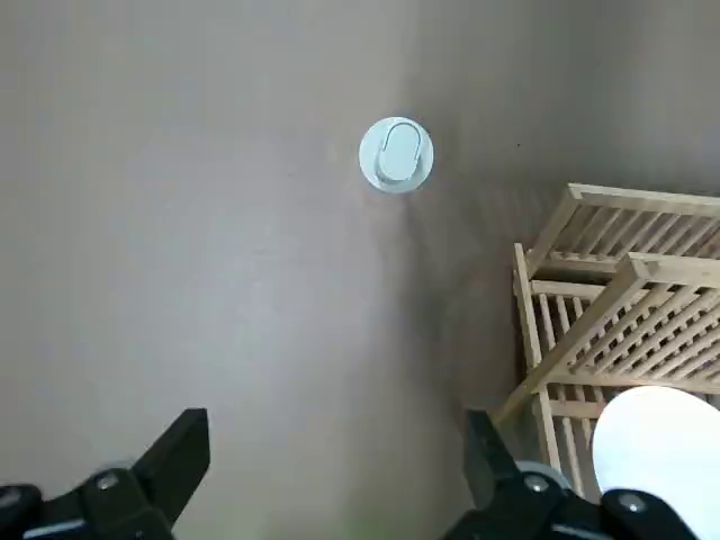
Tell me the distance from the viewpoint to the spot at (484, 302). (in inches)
23.8 in
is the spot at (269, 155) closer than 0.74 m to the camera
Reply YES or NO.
YES
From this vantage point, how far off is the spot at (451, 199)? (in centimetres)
57.9 cm
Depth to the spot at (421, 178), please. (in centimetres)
34.9 cm
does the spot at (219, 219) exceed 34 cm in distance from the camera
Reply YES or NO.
YES
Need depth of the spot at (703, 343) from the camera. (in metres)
0.421 m
